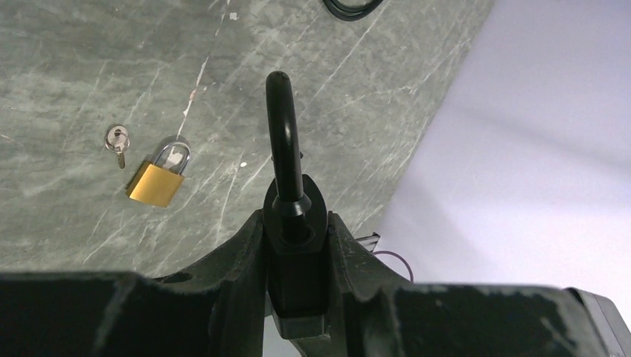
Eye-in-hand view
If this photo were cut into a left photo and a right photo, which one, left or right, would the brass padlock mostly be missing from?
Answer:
right
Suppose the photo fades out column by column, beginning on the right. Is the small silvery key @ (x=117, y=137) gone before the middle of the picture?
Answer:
no
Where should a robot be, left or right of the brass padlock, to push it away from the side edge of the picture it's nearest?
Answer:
left
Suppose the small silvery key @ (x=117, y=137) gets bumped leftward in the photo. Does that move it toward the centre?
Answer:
no
